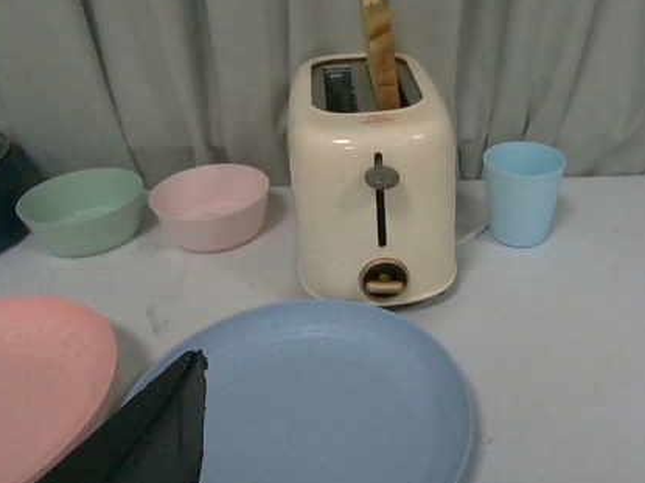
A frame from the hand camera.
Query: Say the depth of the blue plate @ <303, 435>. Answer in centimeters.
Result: 41.2 centimeters
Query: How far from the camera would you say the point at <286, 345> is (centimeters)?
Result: 48.4 centimeters
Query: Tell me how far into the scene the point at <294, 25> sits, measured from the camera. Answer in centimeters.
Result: 58.7 centimeters
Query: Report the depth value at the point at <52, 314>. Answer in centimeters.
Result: 51.2 centimeters
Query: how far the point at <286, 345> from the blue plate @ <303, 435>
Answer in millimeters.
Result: 88 millimeters
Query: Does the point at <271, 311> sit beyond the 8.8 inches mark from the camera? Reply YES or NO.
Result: YES
